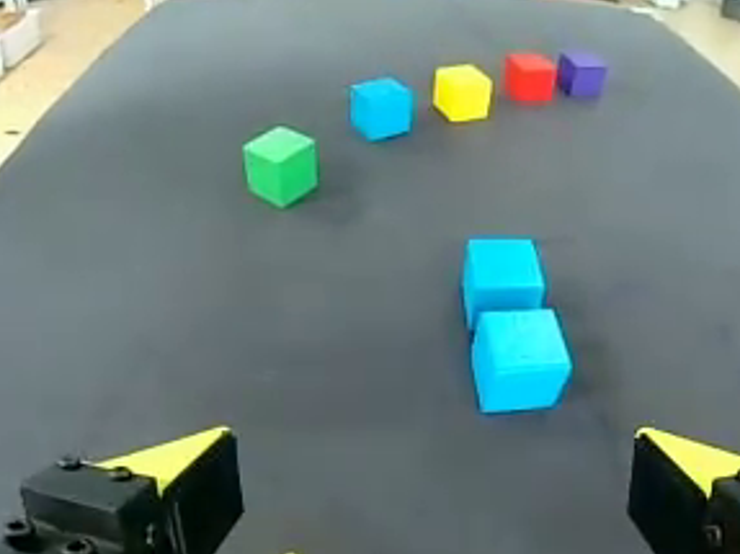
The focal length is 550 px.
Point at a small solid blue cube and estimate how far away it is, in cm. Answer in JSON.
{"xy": [522, 356], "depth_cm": 19.6}
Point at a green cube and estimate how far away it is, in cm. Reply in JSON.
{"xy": [279, 161], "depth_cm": 27.6}
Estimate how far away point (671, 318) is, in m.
0.259
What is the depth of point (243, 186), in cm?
30.4
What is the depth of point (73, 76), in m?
2.142
